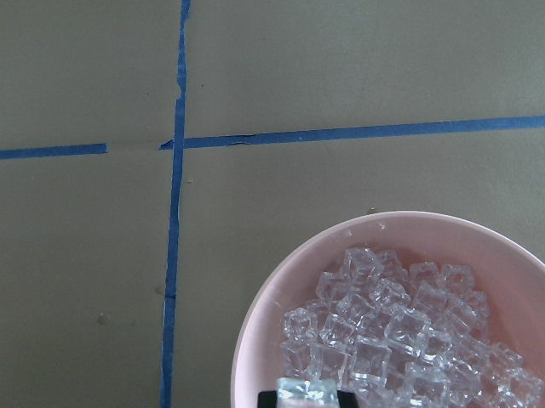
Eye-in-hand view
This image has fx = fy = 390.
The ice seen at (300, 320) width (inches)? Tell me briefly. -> 0.9 in
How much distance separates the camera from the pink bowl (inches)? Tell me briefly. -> Close to 9.4 in.
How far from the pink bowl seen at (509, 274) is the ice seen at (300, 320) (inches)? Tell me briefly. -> About 5.5 in.
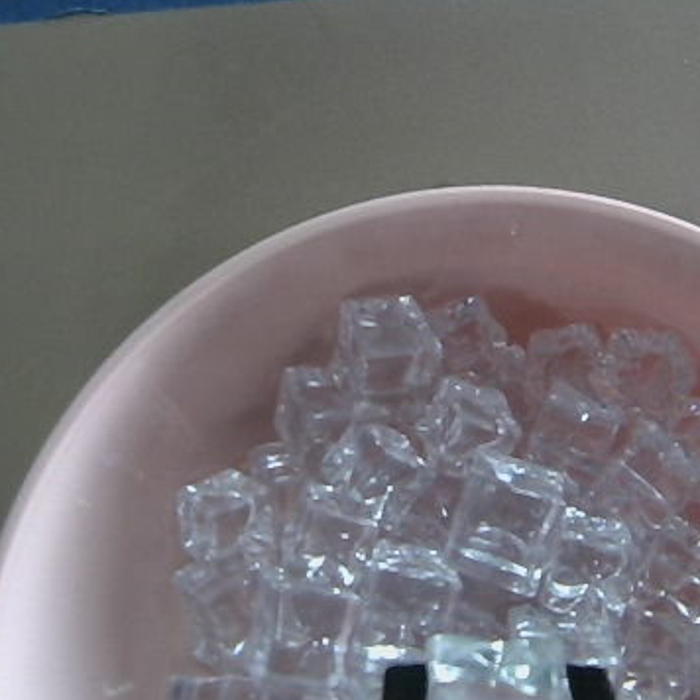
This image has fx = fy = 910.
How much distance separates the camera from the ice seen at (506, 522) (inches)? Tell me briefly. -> Close to 8.8 in.
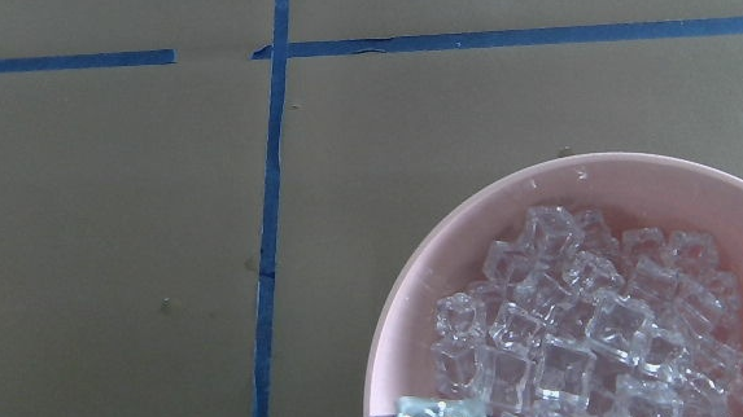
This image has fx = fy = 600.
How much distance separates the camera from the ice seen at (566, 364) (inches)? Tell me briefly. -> Close to 10.9 in.
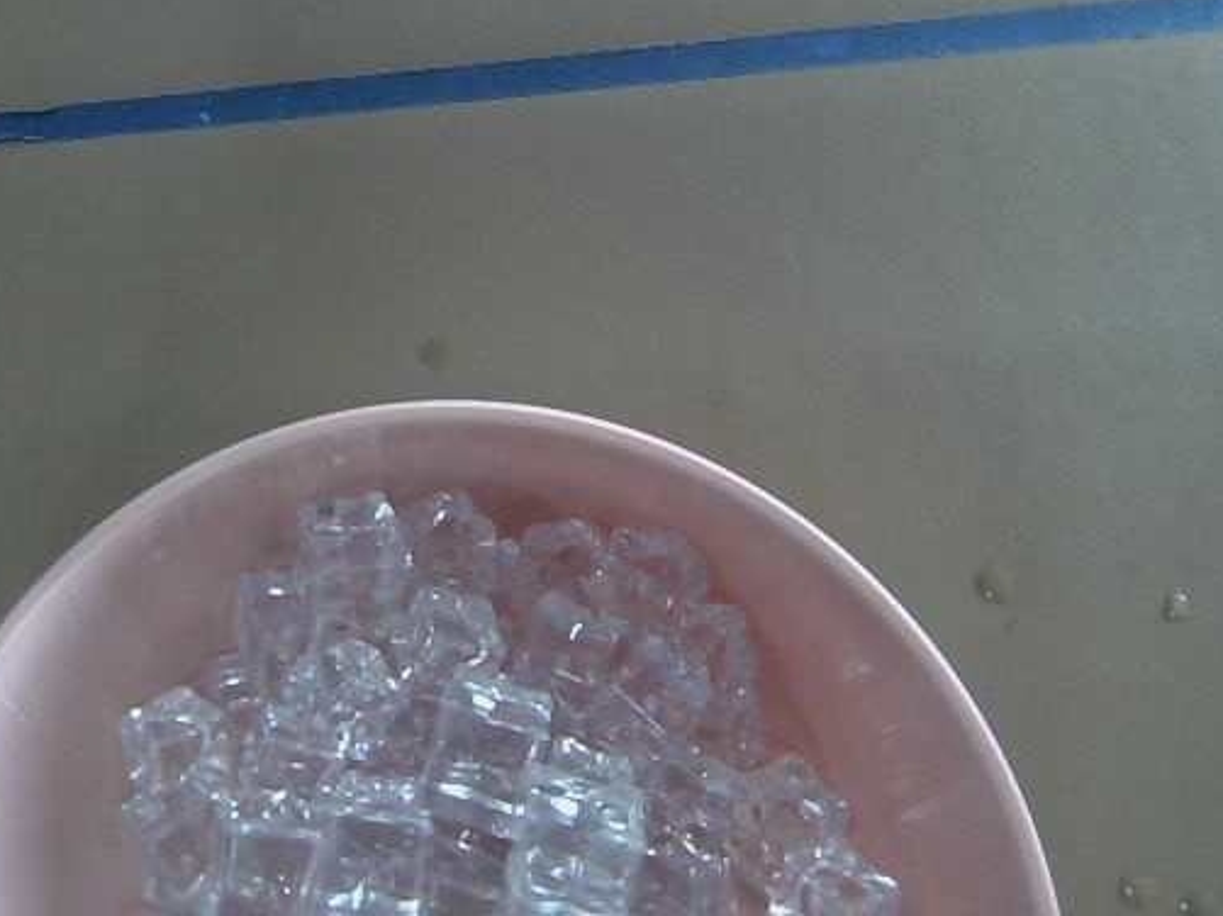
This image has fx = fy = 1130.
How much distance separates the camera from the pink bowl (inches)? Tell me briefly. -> Close to 8.8 in.
